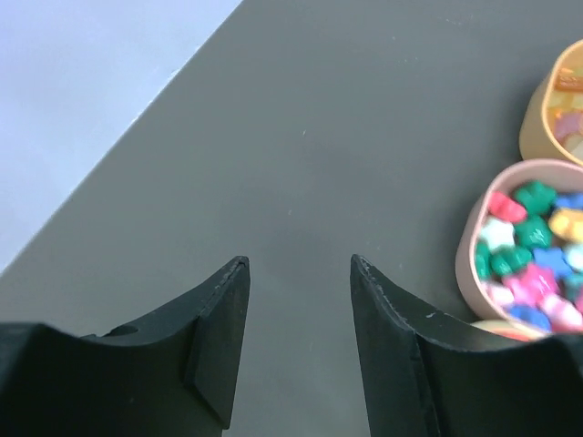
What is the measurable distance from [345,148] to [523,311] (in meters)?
0.160

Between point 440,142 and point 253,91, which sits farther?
point 253,91

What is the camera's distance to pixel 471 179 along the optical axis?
0.837 feet

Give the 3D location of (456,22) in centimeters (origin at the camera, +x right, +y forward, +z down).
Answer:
(13.7, 30.0, -16.8)

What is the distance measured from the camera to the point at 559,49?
0.278 metres

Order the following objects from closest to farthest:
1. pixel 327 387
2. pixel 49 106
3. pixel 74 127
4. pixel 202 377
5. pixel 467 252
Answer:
pixel 202 377 < pixel 467 252 < pixel 327 387 < pixel 49 106 < pixel 74 127

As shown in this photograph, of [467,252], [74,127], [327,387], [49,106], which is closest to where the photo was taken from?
[467,252]

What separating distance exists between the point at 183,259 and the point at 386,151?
174 millimetres

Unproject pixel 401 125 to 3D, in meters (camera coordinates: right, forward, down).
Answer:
(0.082, 0.277, -0.073)

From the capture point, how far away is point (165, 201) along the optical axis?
285 millimetres

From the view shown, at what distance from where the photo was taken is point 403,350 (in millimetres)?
73

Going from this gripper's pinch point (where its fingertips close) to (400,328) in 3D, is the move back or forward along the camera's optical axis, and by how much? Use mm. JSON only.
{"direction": "back", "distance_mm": 73}

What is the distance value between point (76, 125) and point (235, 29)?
165 mm

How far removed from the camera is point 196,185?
0.938 feet

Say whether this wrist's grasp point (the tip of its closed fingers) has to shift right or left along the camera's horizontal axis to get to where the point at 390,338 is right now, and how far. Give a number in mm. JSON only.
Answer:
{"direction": "right", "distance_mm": 21}

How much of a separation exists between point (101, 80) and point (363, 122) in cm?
20.8

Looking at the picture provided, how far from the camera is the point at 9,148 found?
0.814 feet

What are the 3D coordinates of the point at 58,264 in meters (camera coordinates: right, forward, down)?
(-0.190, 0.281, 0.036)

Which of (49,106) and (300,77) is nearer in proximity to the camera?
(49,106)

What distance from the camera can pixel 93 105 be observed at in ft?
0.923

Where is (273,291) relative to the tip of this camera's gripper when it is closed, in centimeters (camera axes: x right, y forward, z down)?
(-1.7, 10.1, 3.2)

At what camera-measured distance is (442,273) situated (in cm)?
23.8

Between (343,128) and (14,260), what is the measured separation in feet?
0.951

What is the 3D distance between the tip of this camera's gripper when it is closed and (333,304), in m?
0.104

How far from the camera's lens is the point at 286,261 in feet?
0.840

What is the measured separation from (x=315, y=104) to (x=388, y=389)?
0.817 ft

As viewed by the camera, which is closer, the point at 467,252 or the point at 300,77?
the point at 467,252
